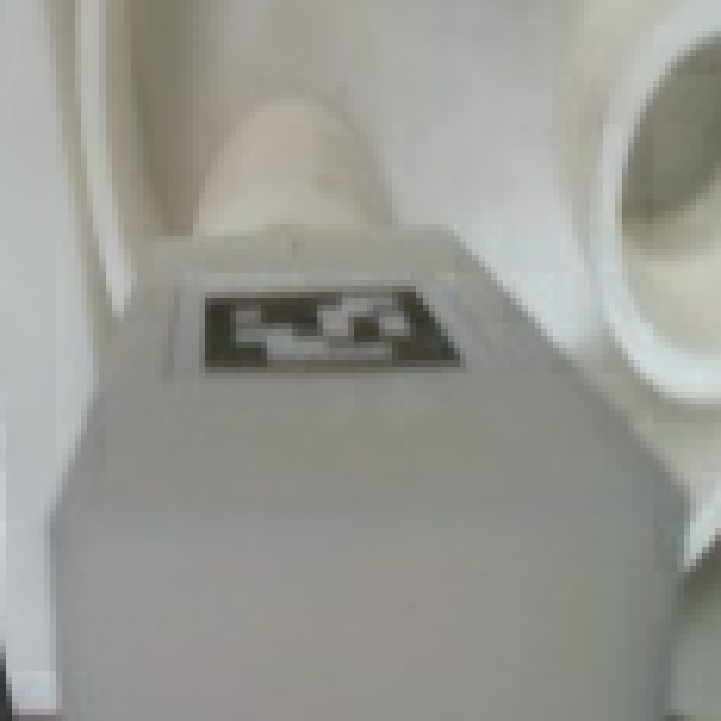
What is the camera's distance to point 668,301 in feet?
0.50

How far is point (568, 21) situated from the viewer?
5.90 inches

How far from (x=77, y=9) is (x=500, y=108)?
0.06 meters

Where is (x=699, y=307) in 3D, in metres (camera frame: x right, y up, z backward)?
(0.050, 0.005, -0.152)

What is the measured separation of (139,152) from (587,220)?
0.216 feet

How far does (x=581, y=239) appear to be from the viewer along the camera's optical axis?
14.7 centimetres

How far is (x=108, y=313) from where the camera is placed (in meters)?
0.14

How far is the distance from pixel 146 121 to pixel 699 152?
0.09 m

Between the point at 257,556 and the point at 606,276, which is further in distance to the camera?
the point at 606,276

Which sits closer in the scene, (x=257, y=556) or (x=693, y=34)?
(x=257, y=556)

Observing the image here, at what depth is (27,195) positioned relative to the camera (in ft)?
0.42

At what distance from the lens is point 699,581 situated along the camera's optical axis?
0.17 metres

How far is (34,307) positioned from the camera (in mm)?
133

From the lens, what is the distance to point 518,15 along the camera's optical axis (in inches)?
5.88

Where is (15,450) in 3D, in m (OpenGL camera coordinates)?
(-0.049, -0.007, -0.138)

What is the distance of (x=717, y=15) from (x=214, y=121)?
7.1 cm

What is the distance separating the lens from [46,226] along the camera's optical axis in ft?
0.43

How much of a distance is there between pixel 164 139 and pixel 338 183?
0.091 ft

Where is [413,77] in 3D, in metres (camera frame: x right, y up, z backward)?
(0.008, 0.024, -0.151)
